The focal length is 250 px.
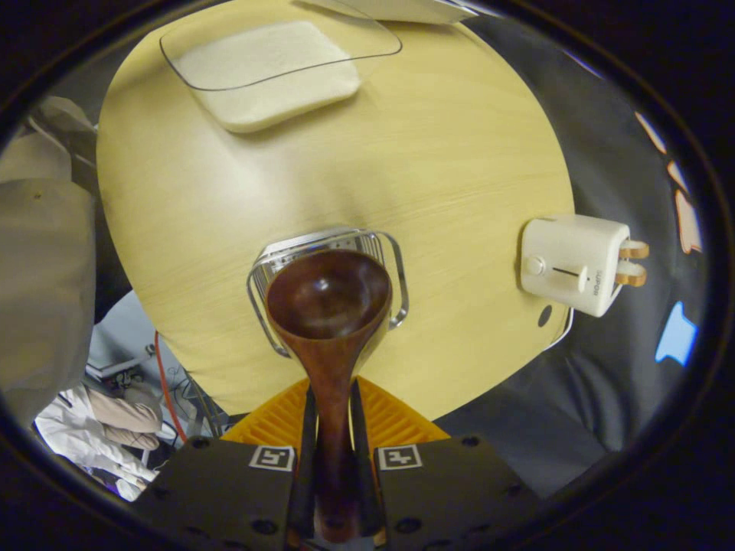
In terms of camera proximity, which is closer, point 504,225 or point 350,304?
point 350,304

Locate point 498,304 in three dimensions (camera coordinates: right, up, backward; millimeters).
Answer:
(216, -51, -358)

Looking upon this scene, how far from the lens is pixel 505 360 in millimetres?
428

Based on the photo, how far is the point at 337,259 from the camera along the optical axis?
16.5cm

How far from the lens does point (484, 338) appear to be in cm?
37.3

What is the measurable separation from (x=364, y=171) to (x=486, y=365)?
42.9cm

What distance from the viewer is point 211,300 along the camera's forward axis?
0.222 meters

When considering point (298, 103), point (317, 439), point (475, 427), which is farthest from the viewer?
point (475, 427)

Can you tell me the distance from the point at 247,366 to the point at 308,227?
0.204m

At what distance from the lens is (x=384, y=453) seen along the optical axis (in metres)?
0.062

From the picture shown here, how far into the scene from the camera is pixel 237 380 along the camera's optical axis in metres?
0.258

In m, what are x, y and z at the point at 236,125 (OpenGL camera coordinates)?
(-0.102, 0.144, -0.145)

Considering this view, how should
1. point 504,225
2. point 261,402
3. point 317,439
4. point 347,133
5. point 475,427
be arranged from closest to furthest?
point 317,439, point 347,133, point 261,402, point 504,225, point 475,427

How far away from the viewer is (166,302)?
8.00 inches

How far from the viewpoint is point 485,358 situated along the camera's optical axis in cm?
39.5

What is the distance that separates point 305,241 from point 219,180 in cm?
11.4

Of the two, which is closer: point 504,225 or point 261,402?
point 261,402

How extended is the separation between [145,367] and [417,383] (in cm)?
128.6

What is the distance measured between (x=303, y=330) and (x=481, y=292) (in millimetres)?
280

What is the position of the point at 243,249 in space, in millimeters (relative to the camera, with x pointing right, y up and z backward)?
(-122, 31, -220)

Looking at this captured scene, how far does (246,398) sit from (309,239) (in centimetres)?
25.9

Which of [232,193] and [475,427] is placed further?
[475,427]

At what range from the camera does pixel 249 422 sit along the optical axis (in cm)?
8.0
